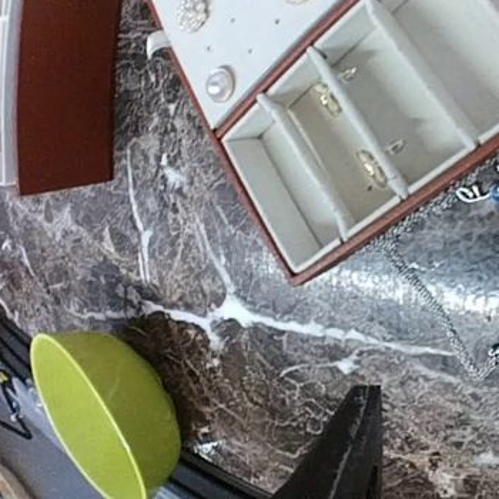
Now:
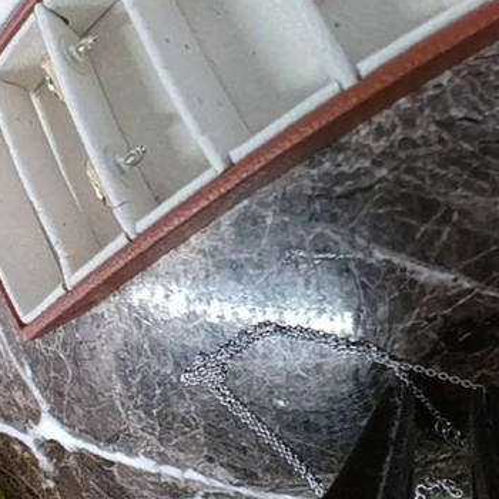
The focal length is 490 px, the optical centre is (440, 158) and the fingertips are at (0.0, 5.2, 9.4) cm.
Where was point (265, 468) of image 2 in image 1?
[415, 323]
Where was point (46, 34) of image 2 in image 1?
[321, 68]
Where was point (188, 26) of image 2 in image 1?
[424, 58]
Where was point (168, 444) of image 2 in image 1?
[339, 308]
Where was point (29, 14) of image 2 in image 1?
[302, 54]
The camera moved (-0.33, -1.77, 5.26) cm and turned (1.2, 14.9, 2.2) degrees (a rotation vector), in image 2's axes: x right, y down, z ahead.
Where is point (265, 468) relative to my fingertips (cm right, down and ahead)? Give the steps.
Same point in image 1: (415, 323)
Lens distortion: too large to triangulate
Depth ≈ 10.3 cm
Right of the camera ≈ -4.5 cm
Down from the camera ≈ 8.0 cm
Offset = (right, down, depth) − fingertips = (-4.5, 8.0, 10.3) − (0.0, 5.2, 9.4) = (-4.5, 2.8, 0.9) cm
Between the fingers? no
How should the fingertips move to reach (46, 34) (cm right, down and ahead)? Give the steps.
Same point in image 1: (321, 68)
Lens distortion: too large to triangulate
Depth ≈ 7.4 cm
Right of the camera ≈ -7.9 cm
Down from the camera ≈ -2.5 cm
Offset = (right, down, depth) − fingertips = (-7.9, -2.5, 7.4) − (0.0, 5.2, 9.4) = (-7.9, -7.7, -2.0) cm
Between the fingers? no
